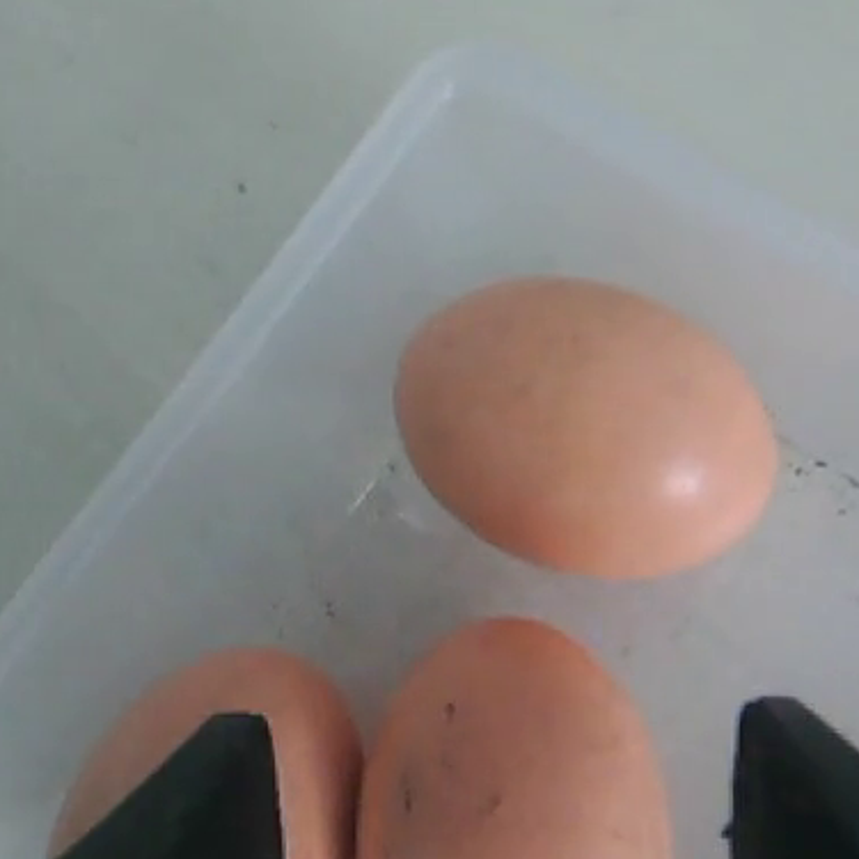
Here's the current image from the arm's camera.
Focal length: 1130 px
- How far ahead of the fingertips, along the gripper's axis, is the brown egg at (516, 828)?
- 1.6 cm.
